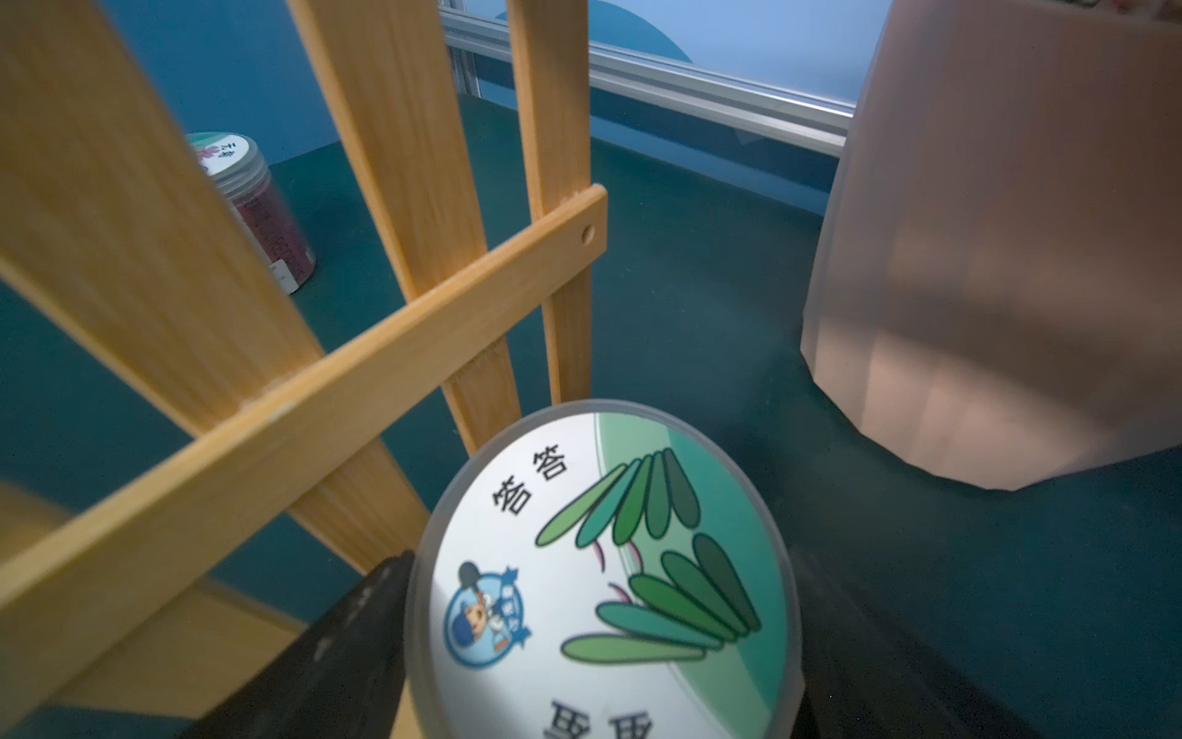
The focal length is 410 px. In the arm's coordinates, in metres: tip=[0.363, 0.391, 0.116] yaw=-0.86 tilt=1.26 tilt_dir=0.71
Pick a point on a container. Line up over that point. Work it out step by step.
Container: pixel (601, 609)
Going straight down, the gripper lands at: (593, 584)
Offset right in the image ≈ 0.001 m
Offset up in the image ≈ -0.008 m
Image right, in the arm's axes = (cos(yaw), sin(yaw)) = (cos(-0.86), sin(-0.86)) = (0.652, -0.758)
Image up, in the arm's axes = (-sin(yaw), cos(yaw)) = (0.758, 0.652)
Move = offset right × image right + offset up × image up = 0.001 × (0.652, -0.758) + (-0.008) × (0.758, 0.652) = (-0.005, -0.006) m
Goal = tip + move = (0.363, 0.391) + (-0.005, -0.006) = (0.358, 0.385) m
Distance to move = √((-0.005)² + (-0.006)²) = 0.008 m
Lined up before the move (within 0.02 m)? 0.008 < 0.02, so yes
